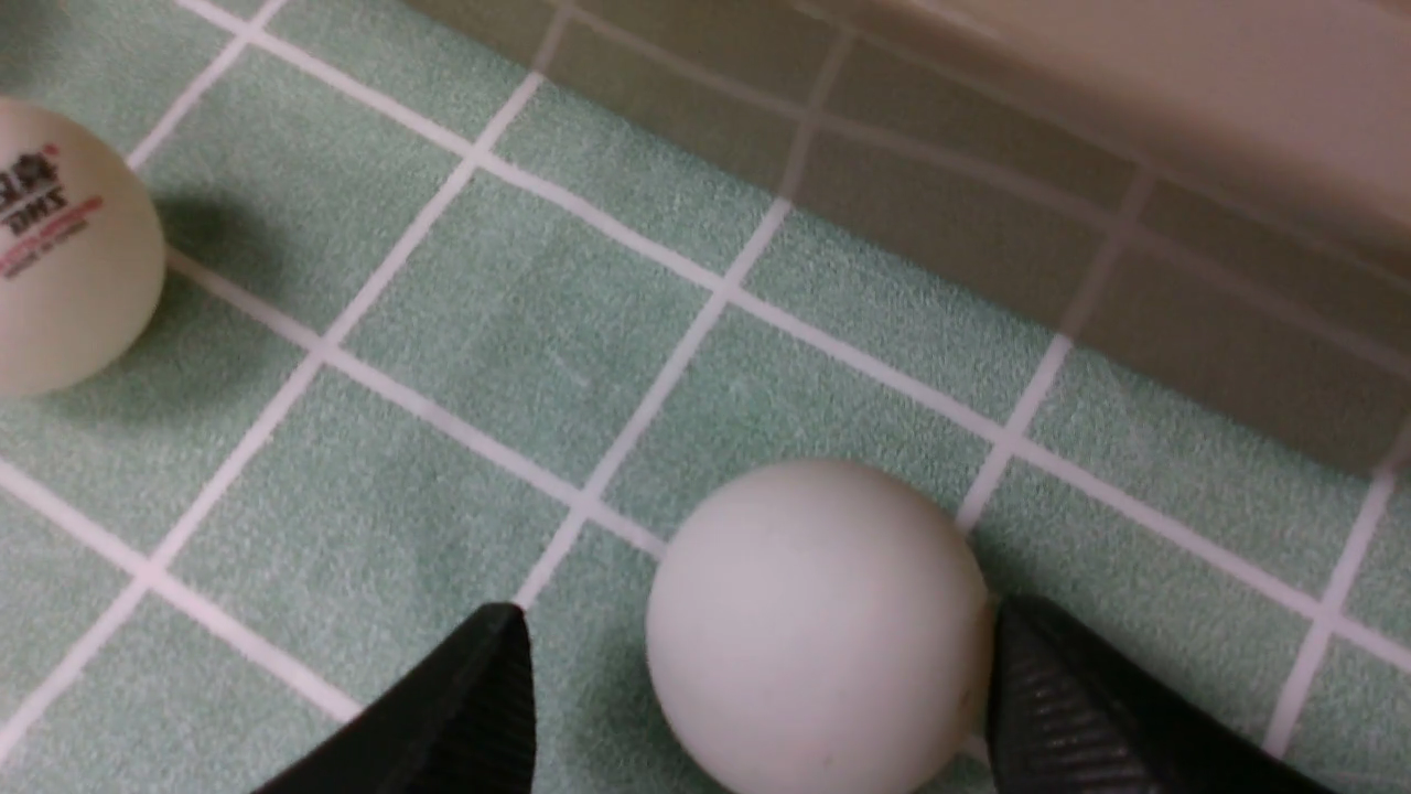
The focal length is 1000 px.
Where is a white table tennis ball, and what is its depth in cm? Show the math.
Position in the image: (820, 626)
Edges: (646, 626), (991, 626)
Span in pixels = 991 - 646 = 345 px
Physical span: about 3.8 cm
Depth = focal length * physical span / span in pixels = 1000 * 3.8 / 345 = 11.0 cm
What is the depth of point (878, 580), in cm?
10.2
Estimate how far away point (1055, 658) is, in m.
0.098
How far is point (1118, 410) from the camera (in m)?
0.144
